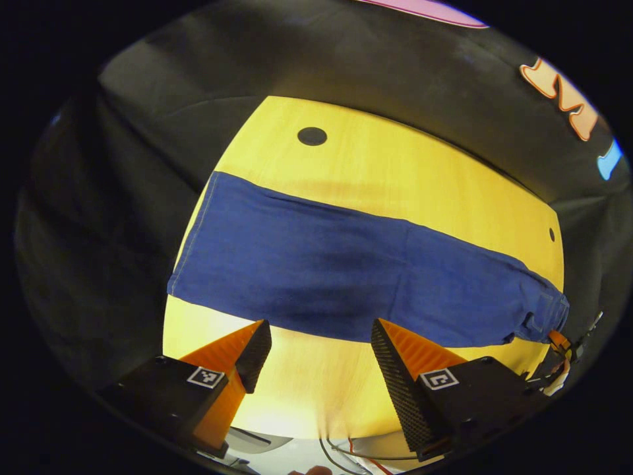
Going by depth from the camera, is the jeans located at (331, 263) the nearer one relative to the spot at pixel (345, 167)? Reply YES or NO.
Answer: YES.
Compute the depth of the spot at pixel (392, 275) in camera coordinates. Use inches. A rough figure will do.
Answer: Maybe 11 in.
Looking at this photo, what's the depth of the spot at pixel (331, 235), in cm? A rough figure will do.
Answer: Somewhere near 28 cm.
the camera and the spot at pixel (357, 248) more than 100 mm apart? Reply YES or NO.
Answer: YES.
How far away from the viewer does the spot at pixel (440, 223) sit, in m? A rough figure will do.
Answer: Its depth is about 0.31 m.
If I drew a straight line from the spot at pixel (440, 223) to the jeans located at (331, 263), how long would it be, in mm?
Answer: Somewhere around 206 mm.
